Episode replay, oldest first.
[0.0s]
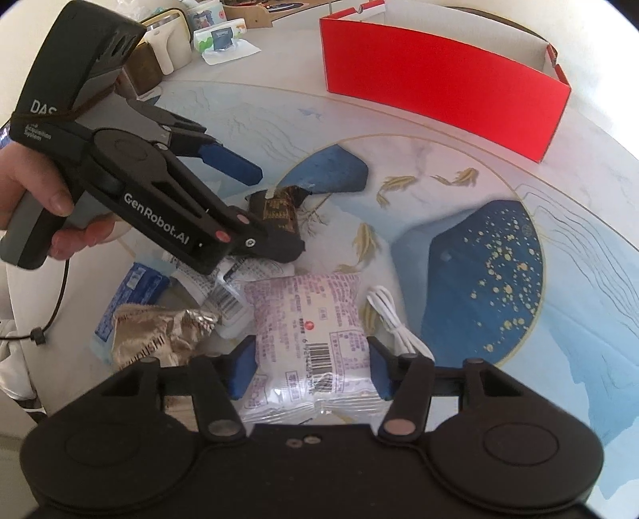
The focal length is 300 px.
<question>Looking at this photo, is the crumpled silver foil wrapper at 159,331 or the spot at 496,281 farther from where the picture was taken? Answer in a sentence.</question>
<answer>Measured from the camera, the farther of the crumpled silver foil wrapper at 159,331 and the spot at 496,281 is the spot at 496,281.</answer>
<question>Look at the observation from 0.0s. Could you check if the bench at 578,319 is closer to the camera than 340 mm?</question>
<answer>yes</answer>
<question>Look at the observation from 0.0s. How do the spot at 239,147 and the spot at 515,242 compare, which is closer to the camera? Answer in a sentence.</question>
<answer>Looking at the spot at 239,147 and the spot at 515,242, what sits nearer the lens is the spot at 515,242.</answer>
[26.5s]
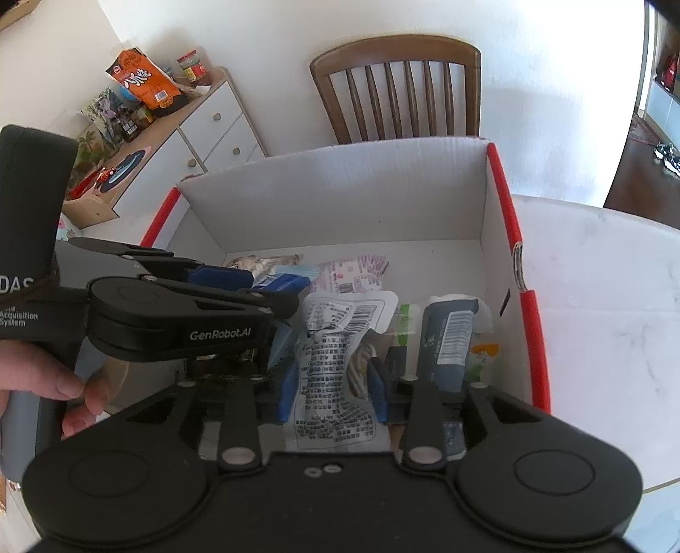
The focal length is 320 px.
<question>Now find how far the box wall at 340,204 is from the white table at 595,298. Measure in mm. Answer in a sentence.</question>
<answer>Between the white table at 595,298 and the box wall at 340,204, the distance is 224 mm.</answer>
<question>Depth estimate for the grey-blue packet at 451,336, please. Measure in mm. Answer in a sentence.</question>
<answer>In camera coordinates, the grey-blue packet at 451,336 has a depth of 157 mm.</answer>
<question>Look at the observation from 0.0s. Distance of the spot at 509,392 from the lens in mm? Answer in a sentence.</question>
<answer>The spot at 509,392 has a depth from the camera of 72 mm.</answer>
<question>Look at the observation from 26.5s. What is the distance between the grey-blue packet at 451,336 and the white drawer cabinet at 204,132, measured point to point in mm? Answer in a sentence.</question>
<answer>The straight-line distance between the grey-blue packet at 451,336 and the white drawer cabinet at 204,132 is 777 mm.</answer>
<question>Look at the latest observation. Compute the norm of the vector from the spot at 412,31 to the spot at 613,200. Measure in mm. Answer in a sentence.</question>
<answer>Measured point to point, the spot at 412,31 and the spot at 613,200 are 874 mm apart.</answer>
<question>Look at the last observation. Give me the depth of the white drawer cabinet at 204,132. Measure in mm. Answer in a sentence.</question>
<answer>From where the picture was taken, the white drawer cabinet at 204,132 is about 665 mm away.</answer>
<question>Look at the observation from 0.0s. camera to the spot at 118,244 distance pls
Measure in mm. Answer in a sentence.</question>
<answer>The spot at 118,244 appears at a camera distance of 244 mm.</answer>
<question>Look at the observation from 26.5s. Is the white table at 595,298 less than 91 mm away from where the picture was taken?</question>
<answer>no</answer>
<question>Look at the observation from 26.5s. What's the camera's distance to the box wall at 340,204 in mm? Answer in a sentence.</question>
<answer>The box wall at 340,204 appears at a camera distance of 238 mm.</answer>
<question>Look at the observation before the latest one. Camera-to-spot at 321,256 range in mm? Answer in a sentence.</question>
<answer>The distance from the camera to the spot at 321,256 is 215 mm.</answer>
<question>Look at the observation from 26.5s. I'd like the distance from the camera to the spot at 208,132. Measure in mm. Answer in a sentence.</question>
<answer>The range from the camera to the spot at 208,132 is 678 mm.</answer>
